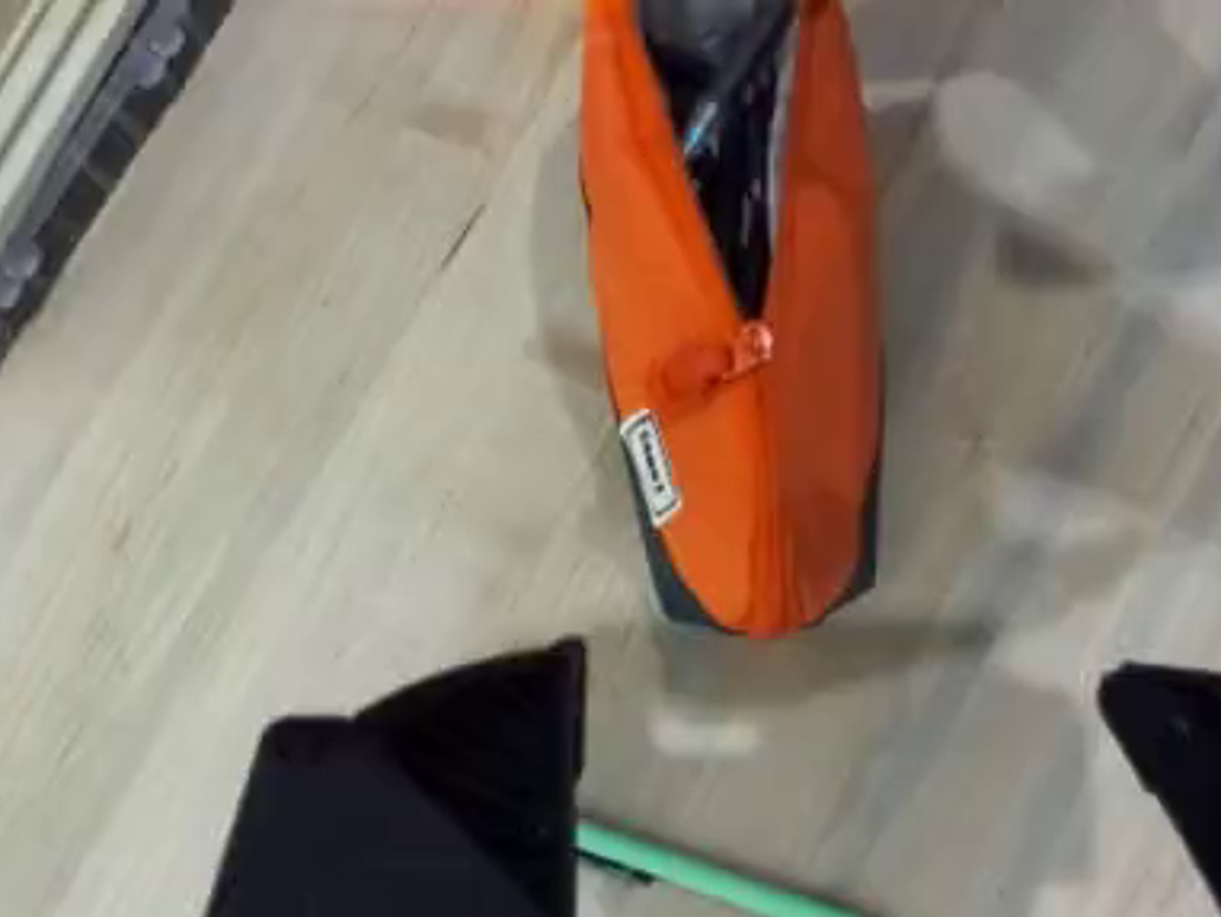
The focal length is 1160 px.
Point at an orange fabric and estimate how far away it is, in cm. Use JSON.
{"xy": [755, 388], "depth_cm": 34.4}
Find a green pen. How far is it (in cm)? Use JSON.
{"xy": [605, 845], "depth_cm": 41.4}
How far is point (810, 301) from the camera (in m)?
0.356
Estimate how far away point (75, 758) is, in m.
0.443
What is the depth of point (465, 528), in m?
0.442
